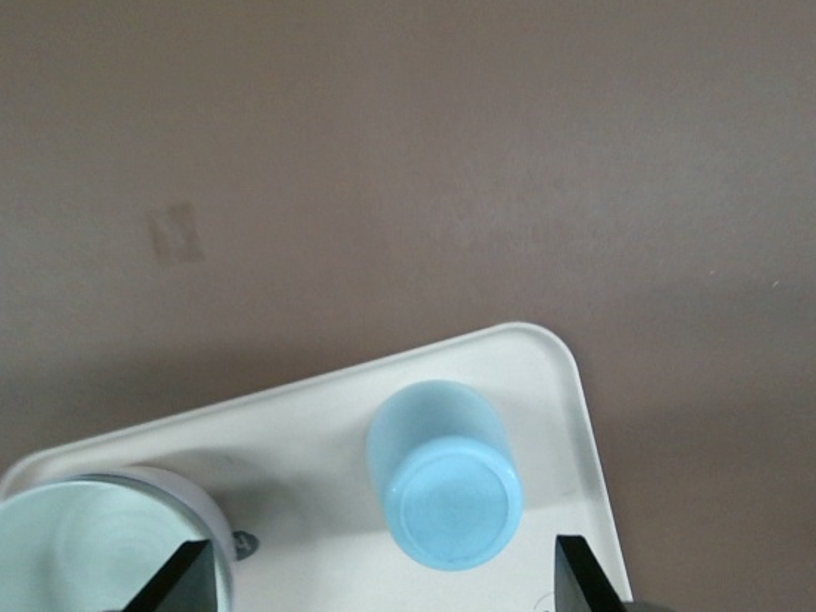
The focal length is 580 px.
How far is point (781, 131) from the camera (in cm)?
32.0
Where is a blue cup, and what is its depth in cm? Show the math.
Location: (446, 486)
Endpoints: (380, 497), (509, 454)
Size in pixels = sqrt((509 - 380)**2 + (497 - 454)**2) = 136 px
Real size ~ 5.6 cm
Depth = focal length * real size / size in pixels = 580 * 5.6 / 136 = 23.9 cm
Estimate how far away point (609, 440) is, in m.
0.32
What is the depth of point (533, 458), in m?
0.32
